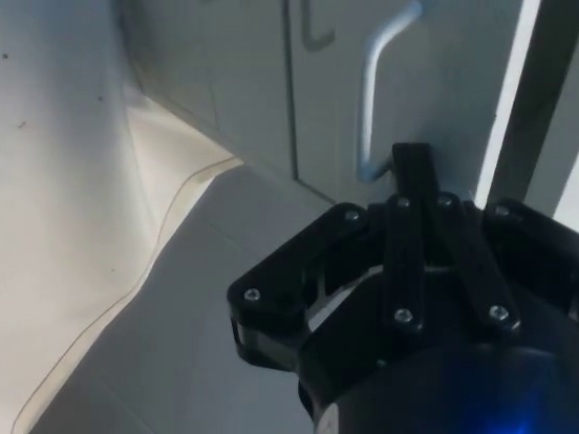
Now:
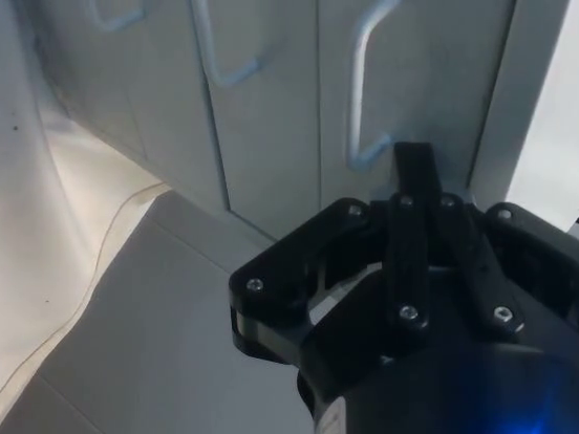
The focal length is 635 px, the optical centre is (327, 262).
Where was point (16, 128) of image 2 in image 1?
[100, 98]
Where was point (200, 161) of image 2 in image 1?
[273, 131]
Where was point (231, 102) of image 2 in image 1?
[311, 69]
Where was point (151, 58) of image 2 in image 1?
[236, 29]
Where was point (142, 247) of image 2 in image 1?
[184, 241]
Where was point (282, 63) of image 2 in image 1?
[367, 27]
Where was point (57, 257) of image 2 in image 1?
[125, 227]
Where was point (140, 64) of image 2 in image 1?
[224, 36]
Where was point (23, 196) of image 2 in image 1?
[100, 165]
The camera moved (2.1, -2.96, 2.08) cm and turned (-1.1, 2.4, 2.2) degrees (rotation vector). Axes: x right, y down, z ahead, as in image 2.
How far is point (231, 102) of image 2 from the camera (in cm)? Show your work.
In image 1: (311, 69)
Lens distortion: small
Without the rotation = (311, 69) rotated by (1.1, -2.4, -2.2) degrees = (276, 56)
Shift in y = 56 - 102 = -46 px
Pixels from centre = 56 - 262 = -206 px
Depth = (focal length × move down - pixels from centre × move ahead) / shift = (635 × (-2.96) - (-206) × 2.08) / (-46) = (-1879.6 - (-428.48)) / (-46) = -1451.12 / (-46) = 31.5 cm
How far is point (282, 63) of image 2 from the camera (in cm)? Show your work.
In image 1: (367, 27)
Lens distortion: small
Without the rotation = (367, 27) rotated by (1.1, -2.4, -2.2) degrees = (331, 13)
Shift in y = 13 - 63 = -50 px
Pixels from centre = 13 - 262 = -249 px
Depth = (focal length × move down - pixels from centre × move ahead) / shift = (635 × (-2.96) - (-249) × 2.08) / (-50) = (-1879.6 - (-517.92)) / (-50) = -1361.68 / (-50) = 27.2 cm
